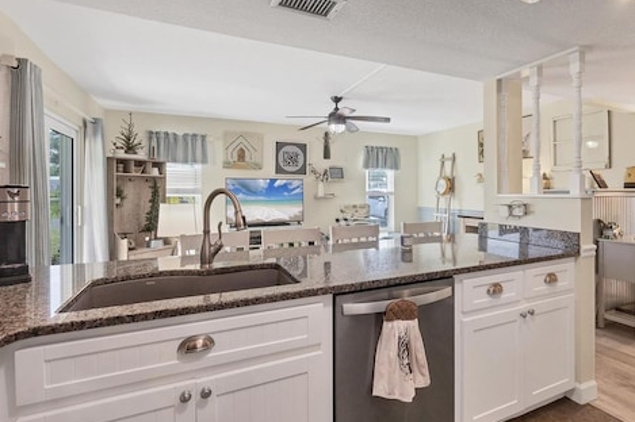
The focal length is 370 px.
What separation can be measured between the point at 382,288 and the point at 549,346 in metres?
1.17

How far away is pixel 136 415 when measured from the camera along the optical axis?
125 centimetres

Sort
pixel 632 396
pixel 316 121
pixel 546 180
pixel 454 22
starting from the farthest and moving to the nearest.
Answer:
pixel 316 121 > pixel 546 180 > pixel 632 396 > pixel 454 22

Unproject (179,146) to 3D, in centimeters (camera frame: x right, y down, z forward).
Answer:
(-188, -92, 529)

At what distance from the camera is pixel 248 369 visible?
4.47ft

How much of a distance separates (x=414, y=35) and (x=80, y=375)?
6.71 feet

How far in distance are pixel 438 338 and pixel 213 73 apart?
2.99m

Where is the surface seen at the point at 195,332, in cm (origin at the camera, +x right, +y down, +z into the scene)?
(-39, 39, 129)

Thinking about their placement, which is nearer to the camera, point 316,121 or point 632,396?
point 632,396

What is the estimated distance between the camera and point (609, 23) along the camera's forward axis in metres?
1.67

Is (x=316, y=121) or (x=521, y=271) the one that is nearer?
(x=521, y=271)

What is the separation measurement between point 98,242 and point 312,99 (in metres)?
2.72

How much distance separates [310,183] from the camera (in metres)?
6.11

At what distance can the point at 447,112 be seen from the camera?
190 inches

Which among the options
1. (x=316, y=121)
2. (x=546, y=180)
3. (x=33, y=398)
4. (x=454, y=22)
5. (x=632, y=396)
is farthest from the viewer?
(x=316, y=121)

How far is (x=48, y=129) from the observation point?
3.17 metres

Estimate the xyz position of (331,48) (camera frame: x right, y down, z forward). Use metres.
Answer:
(0.09, -1.00, 2.18)

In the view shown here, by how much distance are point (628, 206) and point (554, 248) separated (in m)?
2.15

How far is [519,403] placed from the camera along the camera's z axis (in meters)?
1.89

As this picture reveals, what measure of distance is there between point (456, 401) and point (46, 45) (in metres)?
3.54

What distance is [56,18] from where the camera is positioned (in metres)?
2.40

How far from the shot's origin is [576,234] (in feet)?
6.68

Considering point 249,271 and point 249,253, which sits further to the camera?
point 249,253
